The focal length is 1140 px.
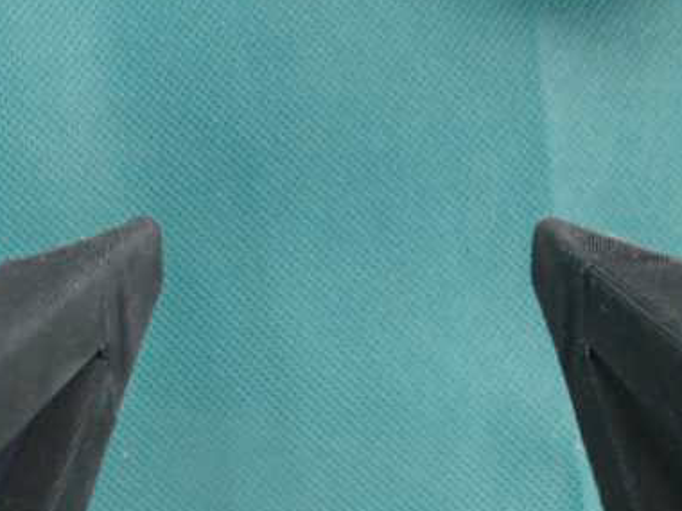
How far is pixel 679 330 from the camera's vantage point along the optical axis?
0.367 ft

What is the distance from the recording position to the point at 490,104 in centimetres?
22.1

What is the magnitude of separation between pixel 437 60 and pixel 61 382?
0.12 m

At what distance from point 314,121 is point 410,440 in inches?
2.52

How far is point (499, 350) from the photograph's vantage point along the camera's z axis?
0.22m

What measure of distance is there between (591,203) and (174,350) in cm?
8.5

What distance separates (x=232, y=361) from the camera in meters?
0.22

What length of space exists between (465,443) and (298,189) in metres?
0.06

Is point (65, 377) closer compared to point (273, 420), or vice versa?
point (65, 377)

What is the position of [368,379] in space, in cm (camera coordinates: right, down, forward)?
(0.5, 2.4, 22.1)

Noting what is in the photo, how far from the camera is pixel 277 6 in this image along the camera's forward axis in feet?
0.72

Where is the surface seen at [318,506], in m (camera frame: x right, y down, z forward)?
(-0.004, 0.048, 0.221)

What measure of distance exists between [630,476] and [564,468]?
3.65 inches

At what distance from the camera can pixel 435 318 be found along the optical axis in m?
0.22

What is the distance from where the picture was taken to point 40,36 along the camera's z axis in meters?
0.22

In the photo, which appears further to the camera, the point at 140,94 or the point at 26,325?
the point at 140,94

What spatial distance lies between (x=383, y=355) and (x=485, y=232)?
31 mm

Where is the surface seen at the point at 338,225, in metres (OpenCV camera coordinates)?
(-0.001, -0.006, 0.220)

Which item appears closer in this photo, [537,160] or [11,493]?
[11,493]

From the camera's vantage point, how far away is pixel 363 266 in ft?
0.72

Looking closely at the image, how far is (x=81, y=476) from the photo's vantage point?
0.14m
